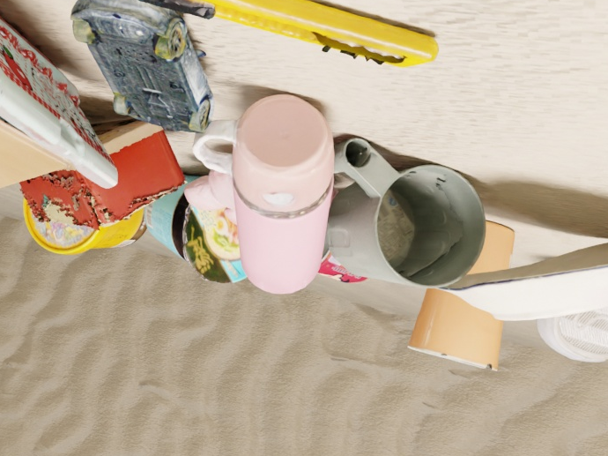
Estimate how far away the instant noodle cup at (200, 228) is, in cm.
85.2
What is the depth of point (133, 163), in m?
0.637
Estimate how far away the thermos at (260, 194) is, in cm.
55.1
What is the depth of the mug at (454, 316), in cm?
71.2
